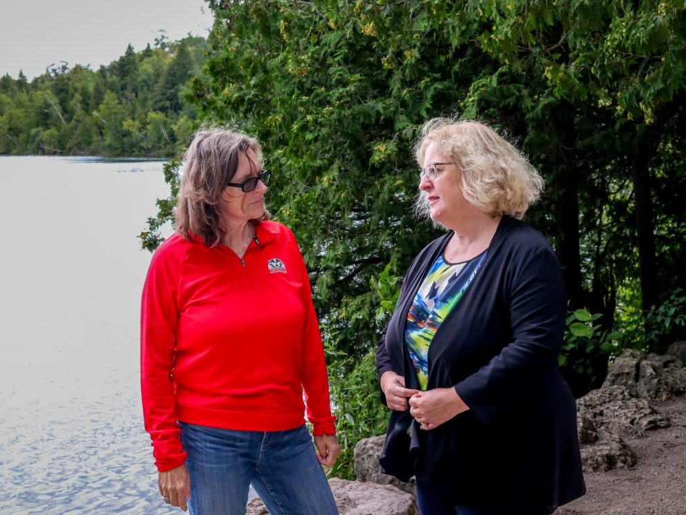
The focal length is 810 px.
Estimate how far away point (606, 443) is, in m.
4.01
